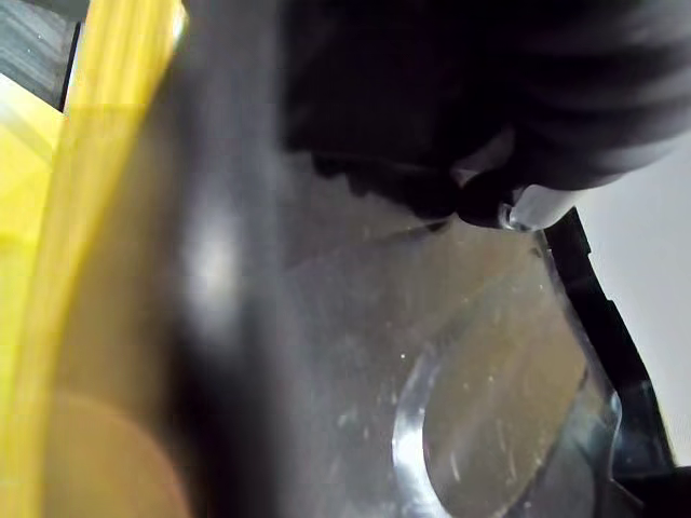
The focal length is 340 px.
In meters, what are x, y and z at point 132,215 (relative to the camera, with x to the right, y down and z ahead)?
(-0.043, -0.012, 0.066)

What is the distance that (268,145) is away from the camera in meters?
0.071

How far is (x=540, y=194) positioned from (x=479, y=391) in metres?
0.069

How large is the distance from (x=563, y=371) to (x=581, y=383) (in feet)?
0.046

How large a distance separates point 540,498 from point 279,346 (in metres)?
0.110

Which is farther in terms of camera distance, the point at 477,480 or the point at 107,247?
the point at 477,480

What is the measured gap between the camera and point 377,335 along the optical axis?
0.290 ft

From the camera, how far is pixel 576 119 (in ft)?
0.157

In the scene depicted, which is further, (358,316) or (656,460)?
(656,460)

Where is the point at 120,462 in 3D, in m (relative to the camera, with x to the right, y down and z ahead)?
(-0.038, 0.030, 0.054)

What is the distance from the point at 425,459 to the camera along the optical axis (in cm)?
9.3

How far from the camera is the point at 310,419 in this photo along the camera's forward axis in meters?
0.071

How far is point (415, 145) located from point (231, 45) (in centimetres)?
4.0

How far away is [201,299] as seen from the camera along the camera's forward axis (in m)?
0.065

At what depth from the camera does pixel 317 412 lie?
0.240ft

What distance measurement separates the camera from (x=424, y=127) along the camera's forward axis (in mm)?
69

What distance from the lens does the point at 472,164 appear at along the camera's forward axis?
7.3 cm

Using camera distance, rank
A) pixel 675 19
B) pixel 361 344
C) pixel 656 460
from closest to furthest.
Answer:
pixel 675 19, pixel 361 344, pixel 656 460

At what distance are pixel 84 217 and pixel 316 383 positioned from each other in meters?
0.057

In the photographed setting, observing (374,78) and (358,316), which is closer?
(374,78)

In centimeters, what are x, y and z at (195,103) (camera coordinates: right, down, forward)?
(-3.1, -3.5, 6.7)

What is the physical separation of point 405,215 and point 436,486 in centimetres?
7.5

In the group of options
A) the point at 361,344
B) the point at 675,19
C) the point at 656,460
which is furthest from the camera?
the point at 656,460
